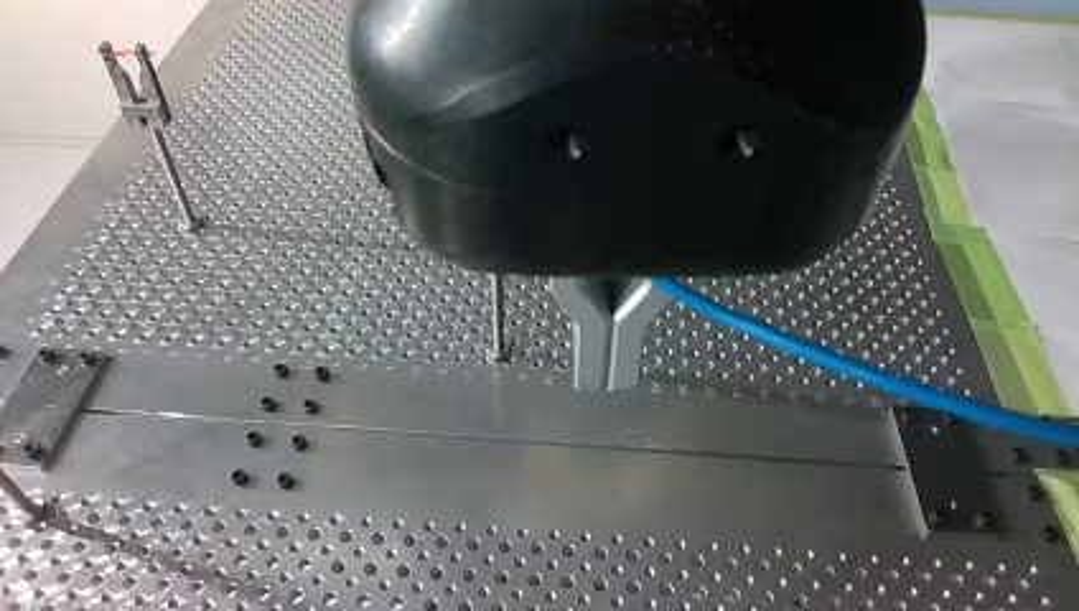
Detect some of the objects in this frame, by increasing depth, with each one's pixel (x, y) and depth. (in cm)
metal clamp: [148, 108], 58.5 cm
metal post: [500, 352], 58.7 cm
metal post: [189, 217], 67.2 cm

